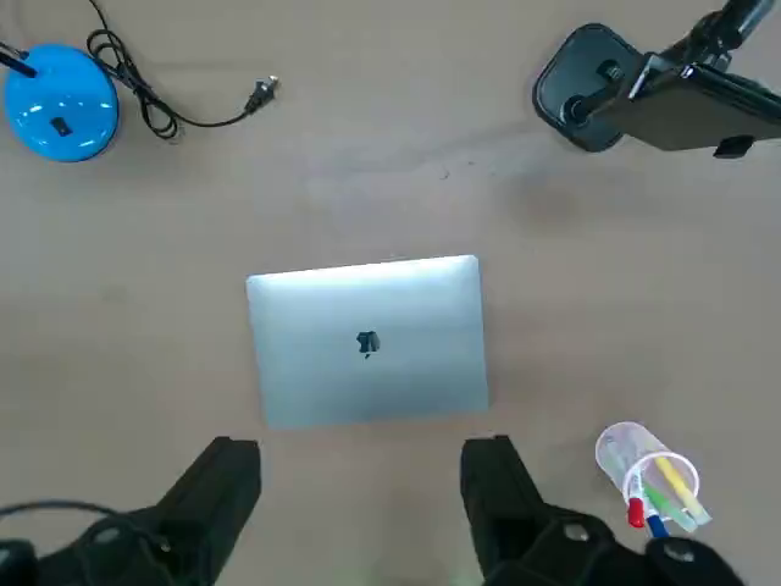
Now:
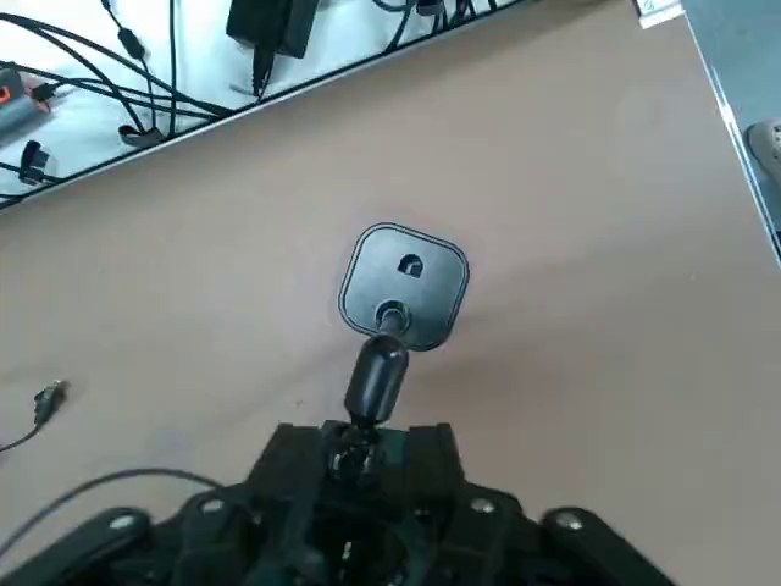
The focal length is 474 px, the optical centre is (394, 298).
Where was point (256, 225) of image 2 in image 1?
out of view
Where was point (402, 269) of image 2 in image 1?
[600, 70]
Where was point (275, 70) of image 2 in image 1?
out of view
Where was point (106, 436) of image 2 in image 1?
[299, 141]
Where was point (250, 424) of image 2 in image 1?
[424, 168]
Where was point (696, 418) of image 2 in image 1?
out of view
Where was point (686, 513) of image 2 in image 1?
[742, 350]
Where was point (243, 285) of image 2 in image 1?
[456, 44]
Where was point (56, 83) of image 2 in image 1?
out of view
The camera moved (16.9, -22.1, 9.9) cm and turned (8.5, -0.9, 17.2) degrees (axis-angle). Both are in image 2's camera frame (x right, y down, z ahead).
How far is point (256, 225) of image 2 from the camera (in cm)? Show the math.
Match in image 1: out of view, so can't triangulate
Depth by eye ≈ 51.9 cm
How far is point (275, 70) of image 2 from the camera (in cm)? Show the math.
Match in image 1: out of view, so can't triangulate
Depth by eye ≈ 52.2 cm
